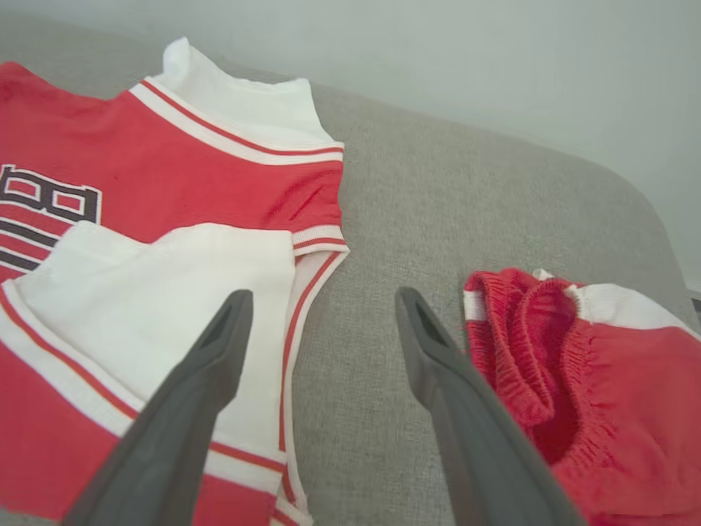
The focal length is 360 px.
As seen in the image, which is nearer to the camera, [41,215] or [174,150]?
[41,215]

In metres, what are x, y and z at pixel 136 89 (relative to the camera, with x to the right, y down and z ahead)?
(-0.142, -0.115, 0.237)

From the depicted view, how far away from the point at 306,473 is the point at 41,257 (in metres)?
0.17

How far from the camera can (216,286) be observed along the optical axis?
0.18 meters

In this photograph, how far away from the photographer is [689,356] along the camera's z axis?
203mm

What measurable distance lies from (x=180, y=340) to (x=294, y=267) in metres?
0.07

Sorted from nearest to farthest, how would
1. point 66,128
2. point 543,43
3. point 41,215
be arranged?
point 41,215 < point 66,128 < point 543,43

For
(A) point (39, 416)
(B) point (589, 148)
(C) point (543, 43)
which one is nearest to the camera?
(A) point (39, 416)

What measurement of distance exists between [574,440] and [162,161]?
0.867 ft

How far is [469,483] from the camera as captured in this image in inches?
2.42

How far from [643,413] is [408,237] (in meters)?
0.16

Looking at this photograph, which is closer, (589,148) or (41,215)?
(41,215)

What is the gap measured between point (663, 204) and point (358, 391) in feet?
1.90

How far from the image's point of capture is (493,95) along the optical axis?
44.2 cm

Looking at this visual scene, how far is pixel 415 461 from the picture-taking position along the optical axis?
17.2cm

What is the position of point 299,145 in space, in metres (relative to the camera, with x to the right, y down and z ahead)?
(-0.035, -0.078, 0.245)

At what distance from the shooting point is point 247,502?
13.7 cm

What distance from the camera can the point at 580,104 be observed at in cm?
43.2

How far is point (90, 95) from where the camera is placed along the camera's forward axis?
0.818 ft

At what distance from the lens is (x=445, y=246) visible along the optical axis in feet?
0.80

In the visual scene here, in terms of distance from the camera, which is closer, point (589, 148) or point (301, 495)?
point (301, 495)

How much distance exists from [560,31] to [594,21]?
0.100ft

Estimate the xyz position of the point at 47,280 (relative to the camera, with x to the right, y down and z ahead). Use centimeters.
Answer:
(-14.7, 0.8, 16.6)
